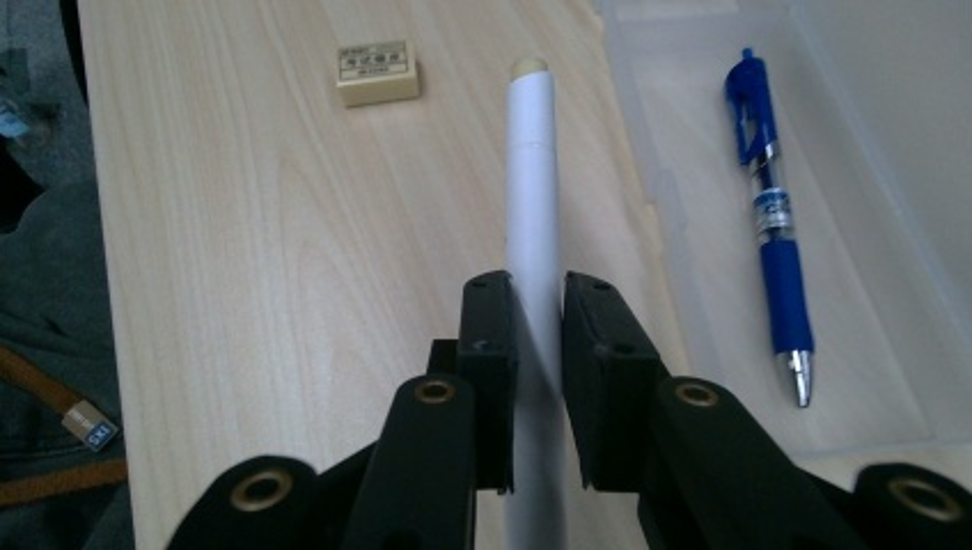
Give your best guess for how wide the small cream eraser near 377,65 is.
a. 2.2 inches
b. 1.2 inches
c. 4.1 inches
b. 1.2 inches
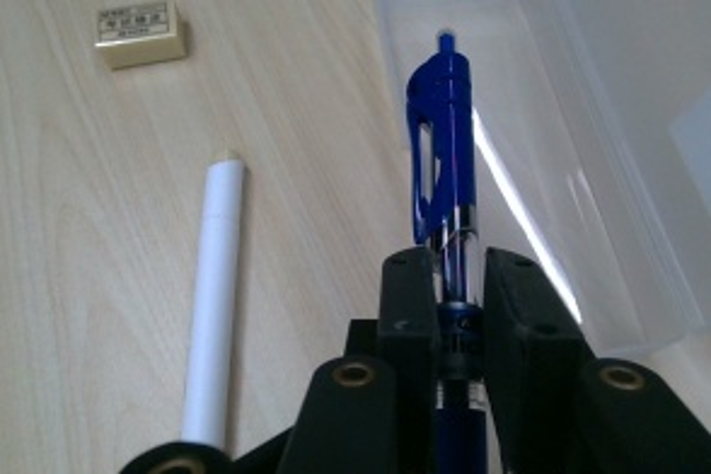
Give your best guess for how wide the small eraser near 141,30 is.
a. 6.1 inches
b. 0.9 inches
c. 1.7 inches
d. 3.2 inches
b. 0.9 inches
